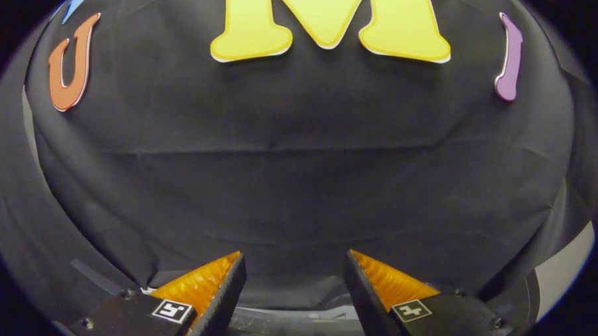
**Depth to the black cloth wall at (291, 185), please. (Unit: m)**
0.387 meters.

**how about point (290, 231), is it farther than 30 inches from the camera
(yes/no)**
No.

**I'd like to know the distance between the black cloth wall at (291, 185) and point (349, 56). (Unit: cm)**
27.1 centimeters.

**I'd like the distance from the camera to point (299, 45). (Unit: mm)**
257 millimeters.

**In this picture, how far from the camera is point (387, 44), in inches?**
9.5 inches.

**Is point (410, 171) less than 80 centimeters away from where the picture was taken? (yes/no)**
Yes.

